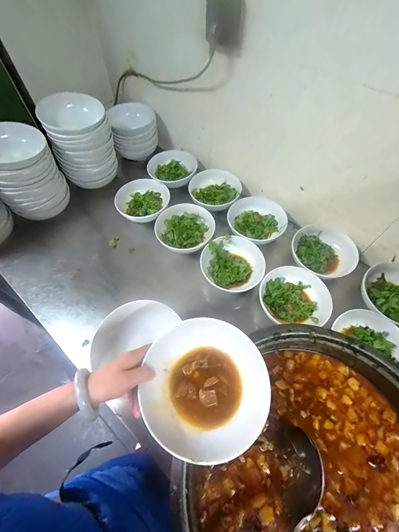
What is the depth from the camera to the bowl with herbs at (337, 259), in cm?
73.1
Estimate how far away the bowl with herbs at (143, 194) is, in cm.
84.4
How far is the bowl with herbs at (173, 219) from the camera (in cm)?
78.7
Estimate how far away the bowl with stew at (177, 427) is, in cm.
38.6
